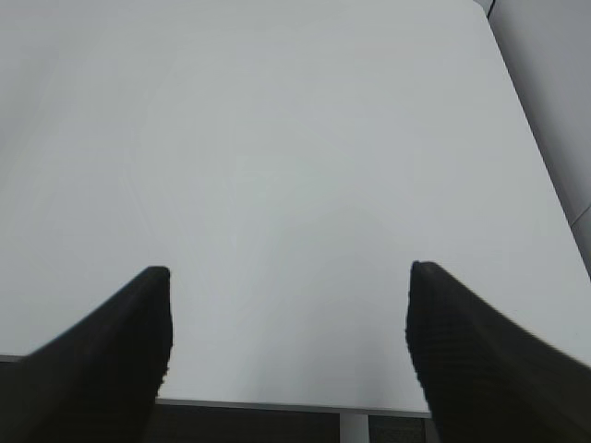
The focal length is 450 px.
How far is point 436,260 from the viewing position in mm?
415

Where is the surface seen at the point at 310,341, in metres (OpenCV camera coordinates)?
(0.010, 0.110, 0.364)

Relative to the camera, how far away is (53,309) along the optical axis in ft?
1.20

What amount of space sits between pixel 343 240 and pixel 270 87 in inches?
8.99

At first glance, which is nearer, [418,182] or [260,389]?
[260,389]

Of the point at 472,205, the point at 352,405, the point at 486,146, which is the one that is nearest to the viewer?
the point at 352,405

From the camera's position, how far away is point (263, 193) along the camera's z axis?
45.0 cm

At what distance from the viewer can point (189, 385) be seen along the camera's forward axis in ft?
1.11

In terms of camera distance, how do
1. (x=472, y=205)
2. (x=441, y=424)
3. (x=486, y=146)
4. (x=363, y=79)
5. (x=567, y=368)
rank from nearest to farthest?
(x=567, y=368) → (x=441, y=424) → (x=472, y=205) → (x=486, y=146) → (x=363, y=79)

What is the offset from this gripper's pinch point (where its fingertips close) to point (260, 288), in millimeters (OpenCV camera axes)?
(-30, 47, 267)

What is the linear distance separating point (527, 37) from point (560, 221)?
299mm

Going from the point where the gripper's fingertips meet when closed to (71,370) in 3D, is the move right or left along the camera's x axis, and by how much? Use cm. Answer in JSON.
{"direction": "left", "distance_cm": 3.5}

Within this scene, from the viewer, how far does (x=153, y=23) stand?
61.1cm

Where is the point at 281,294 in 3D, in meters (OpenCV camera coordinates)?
(-0.014, 0.077, 0.386)

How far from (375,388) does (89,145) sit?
365mm

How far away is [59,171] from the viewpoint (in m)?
0.45

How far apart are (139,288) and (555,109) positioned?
0.58 metres

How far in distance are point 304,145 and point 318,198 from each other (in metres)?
0.07

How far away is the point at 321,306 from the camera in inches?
15.03

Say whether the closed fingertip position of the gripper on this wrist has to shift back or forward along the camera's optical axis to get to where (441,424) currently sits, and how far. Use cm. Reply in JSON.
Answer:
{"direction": "back", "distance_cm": 2.0}

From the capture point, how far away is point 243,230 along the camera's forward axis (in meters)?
0.42

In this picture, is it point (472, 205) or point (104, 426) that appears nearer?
point (104, 426)

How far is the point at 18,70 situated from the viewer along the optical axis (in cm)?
53.9

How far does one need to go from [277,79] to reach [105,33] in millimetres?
236

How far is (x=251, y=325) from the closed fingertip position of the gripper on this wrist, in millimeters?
260

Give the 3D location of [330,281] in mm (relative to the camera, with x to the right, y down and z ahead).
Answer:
(28, 68, 396)

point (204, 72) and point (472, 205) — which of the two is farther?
point (204, 72)
